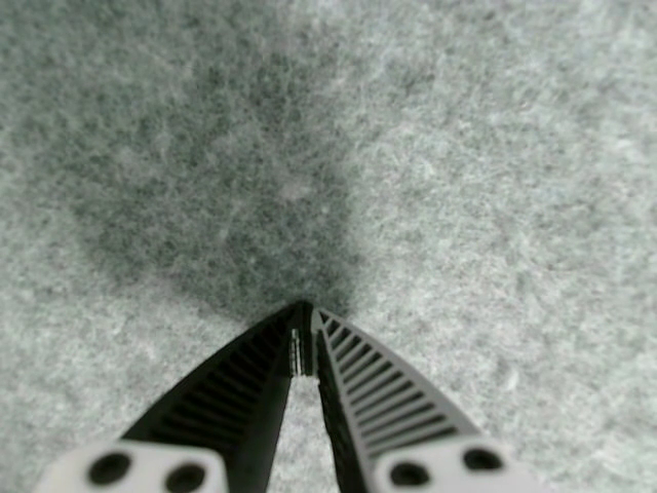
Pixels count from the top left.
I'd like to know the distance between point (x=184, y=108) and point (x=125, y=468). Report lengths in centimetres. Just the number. 7.3
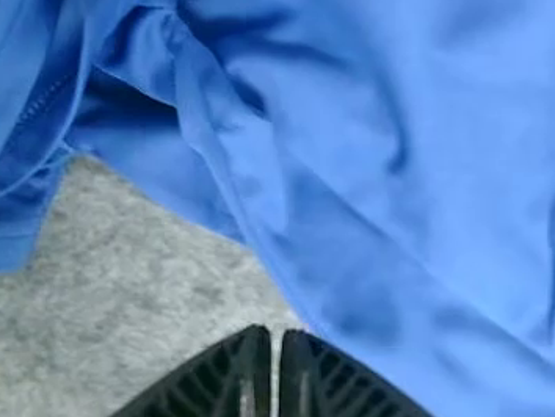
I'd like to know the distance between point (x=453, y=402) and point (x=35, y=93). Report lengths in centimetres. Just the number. 16.5
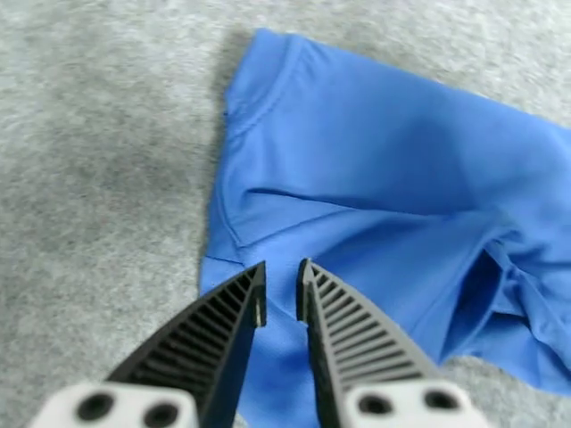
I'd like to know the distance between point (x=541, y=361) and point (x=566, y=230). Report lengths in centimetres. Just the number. 6.9
